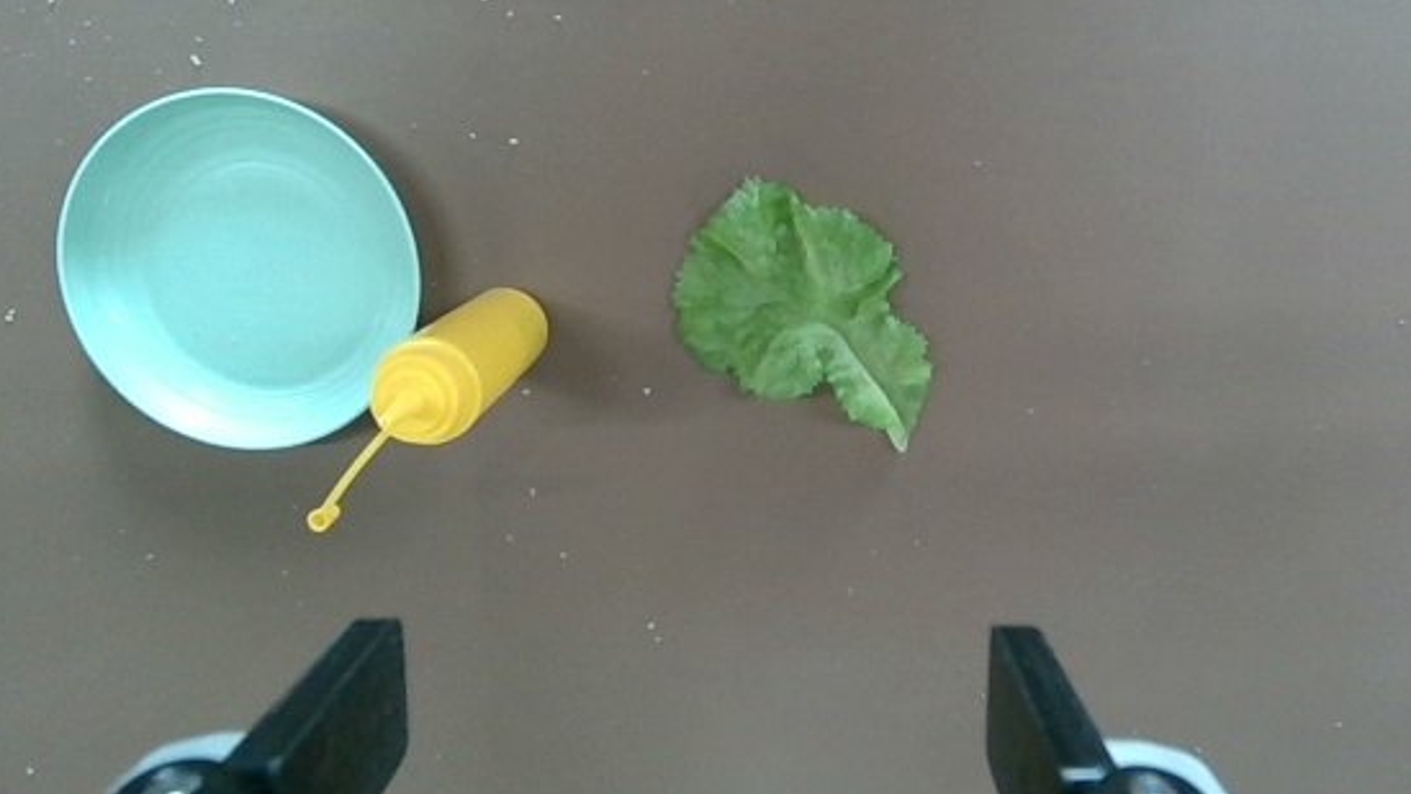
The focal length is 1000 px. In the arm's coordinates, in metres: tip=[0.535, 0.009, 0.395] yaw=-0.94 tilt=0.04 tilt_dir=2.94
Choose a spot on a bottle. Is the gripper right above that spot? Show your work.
Bottle: pixel (443, 373)
Spot straight below the gripper: (766, 295)
Gap right in the picture ≈ -0.132 m
Gap up in the picture ≈ -0.010 m
Picture right, in the arm's axes = (cos(yaw), sin(yaw)) = (cos(-0.94), sin(-0.94)) = (0.590, -0.808)
Picture up, in the arm's axes = (-sin(yaw), cos(yaw)) = (0.808, 0.590)
Move = gap right * picture right + gap up * picture up = -0.132 * (0.590, -0.808) + (-0.010) * (0.808, 0.590) = (-0.086, 0.101) m
Goal = tip + move = (0.535, 0.009) + (-0.086, 0.101) = (0.449, 0.110) m
Distance to move = sqrt((-0.086)^2 + 0.101^2) = 0.133 m
Lined up (within 0.02 m)? 0.133 >= 0.02, so no
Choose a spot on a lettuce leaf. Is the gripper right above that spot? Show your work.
Lettuce leaf: pixel (785, 281)
Spot straight below the gripper: (766, 295)
Gap right in the picture ≈ 0.010 m
Gap up in the picture ≈ 0.008 m
Picture right, in the arm's axes = (cos(yaw), sin(yaw)) = (cos(-0.94), sin(-0.94)) = (0.590, -0.808)
Picture up, in the arm's axes = (-sin(yaw), cos(yaw)) = (0.808, 0.590)
Move = gap right * picture right + gap up * picture up = 0.010 * (0.590, -0.808) + 0.008 * (0.808, 0.590) = (0.012, -0.003) m
Goal = tip + move = (0.535, 0.009) + (0.012, -0.003) = (0.547, 0.006) m
Distance to move = sqrt(0.012^2 + (-0.003)^2) = 0.012 m
Lined up (within 0.02 m)? 0.012 < 0.02, so yes
